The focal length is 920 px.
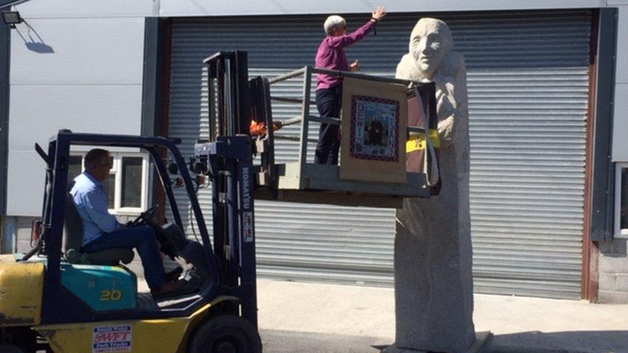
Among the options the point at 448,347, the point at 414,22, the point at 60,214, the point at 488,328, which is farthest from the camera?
the point at 414,22

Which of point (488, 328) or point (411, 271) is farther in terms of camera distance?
point (488, 328)

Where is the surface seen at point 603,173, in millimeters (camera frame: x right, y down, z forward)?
(3922, -46, 12463)

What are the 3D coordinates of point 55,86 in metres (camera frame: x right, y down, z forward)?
(-4.07, -1.42, 14.50)

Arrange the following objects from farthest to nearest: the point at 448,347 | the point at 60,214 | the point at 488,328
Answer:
the point at 488,328 → the point at 448,347 → the point at 60,214

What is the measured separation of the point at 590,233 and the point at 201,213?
6514 millimetres

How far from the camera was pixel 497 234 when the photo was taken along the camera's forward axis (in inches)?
519

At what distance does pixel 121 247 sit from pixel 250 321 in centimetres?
132

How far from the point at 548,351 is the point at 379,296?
3.38m

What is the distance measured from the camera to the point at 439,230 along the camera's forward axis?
950 centimetres

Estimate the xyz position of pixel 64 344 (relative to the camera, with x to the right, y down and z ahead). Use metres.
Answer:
(-1.97, 1.33, 7.30)

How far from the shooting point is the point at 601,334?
10835 mm

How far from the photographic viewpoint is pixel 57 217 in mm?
7382

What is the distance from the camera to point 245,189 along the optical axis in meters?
8.14

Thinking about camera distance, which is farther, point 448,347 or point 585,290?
point 585,290

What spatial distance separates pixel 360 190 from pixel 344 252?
5630 mm

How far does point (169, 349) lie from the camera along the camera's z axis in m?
7.64

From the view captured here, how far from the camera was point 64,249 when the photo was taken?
762 centimetres

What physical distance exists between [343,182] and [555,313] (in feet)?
16.7

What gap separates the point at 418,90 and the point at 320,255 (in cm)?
562

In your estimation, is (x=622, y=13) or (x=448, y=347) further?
(x=622, y=13)

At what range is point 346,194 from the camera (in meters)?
8.65

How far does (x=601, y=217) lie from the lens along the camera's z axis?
12399mm
